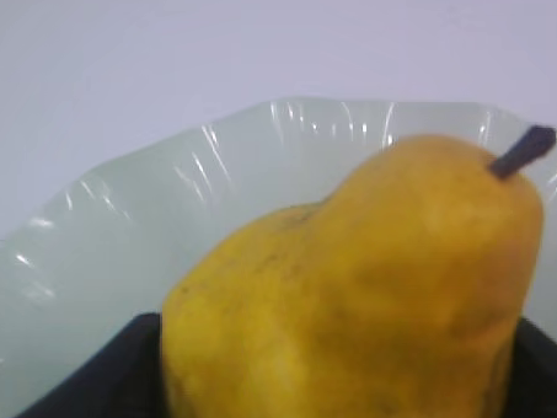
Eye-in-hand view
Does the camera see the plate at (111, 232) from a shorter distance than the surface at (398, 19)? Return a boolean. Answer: true
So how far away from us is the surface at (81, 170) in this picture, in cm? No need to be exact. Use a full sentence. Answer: The surface at (81, 170) sits 30 cm from the camera.
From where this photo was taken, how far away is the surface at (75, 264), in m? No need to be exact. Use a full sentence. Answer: The surface at (75, 264) appears at a camera distance of 0.19 m.
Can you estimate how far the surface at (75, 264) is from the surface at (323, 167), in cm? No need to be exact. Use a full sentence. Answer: The direct distance between the surface at (323, 167) and the surface at (75, 264) works out to 9 cm.
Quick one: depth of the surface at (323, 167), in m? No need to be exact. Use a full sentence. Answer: The distance from the camera to the surface at (323, 167) is 0.21 m.
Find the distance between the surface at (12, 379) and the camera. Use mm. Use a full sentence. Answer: The surface at (12, 379) sits 169 mm from the camera.
